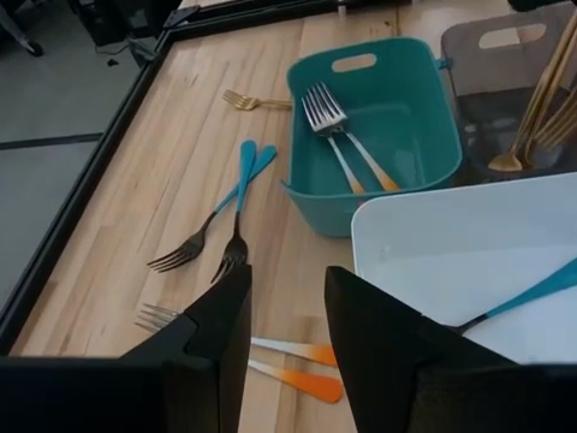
To reach the teal tray located at (372,194) in this image, which way should the grey tray located at (504,49) go vertically?
=> Down
left or right: which way does the teal tray located at (372,194) go to reach the grey tray located at (504,49)?
=> Right
In the picture, does the path from the white tray located at (438,242) to the grey tray located at (504,49) go down or up?
=> Up
To get the white tray located at (438,242) to the horizontal middle of the wrist-camera image, which way does it need to be moved sideways?
=> Left
